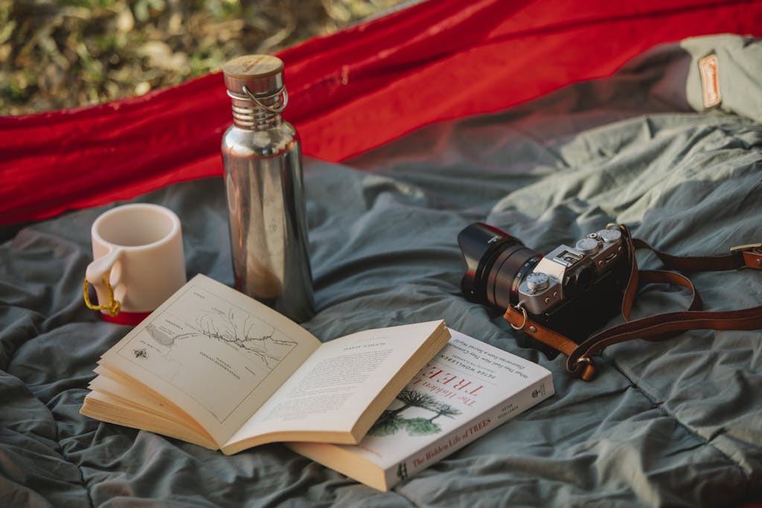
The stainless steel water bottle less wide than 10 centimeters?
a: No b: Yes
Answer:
b: Yes
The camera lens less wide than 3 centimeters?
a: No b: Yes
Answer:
a: No
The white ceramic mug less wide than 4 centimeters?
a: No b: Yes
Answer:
a: No
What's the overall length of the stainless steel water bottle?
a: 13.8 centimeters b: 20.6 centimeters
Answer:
b: 20.6 centimeters
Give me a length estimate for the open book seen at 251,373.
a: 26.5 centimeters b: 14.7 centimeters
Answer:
a: 26.5 centimeters
